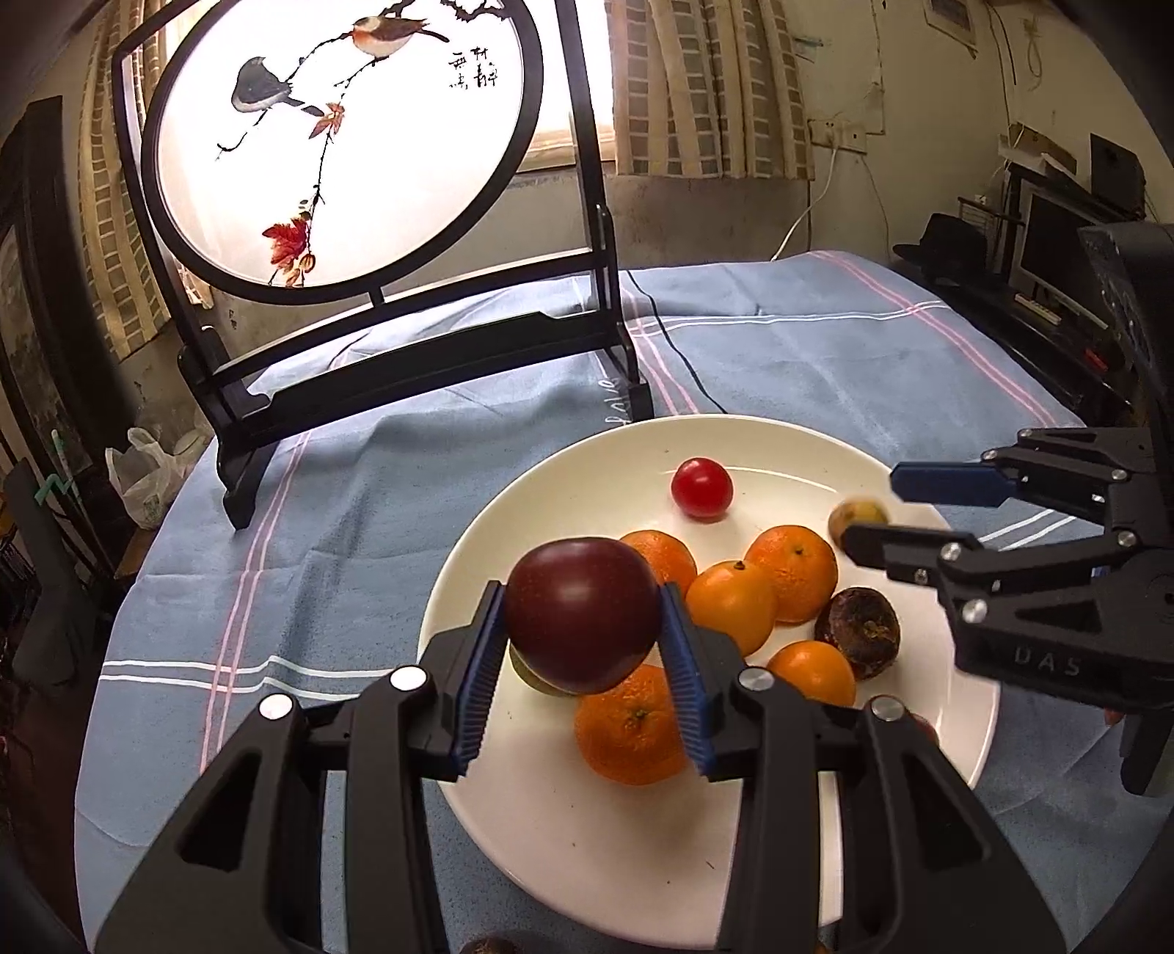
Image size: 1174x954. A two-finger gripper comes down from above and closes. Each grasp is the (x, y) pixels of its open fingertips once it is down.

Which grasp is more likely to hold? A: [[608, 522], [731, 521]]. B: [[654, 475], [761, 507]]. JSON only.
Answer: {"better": "B", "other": "slips"}

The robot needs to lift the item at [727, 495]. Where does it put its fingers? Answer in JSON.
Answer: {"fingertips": [[655, 500], [748, 500]]}

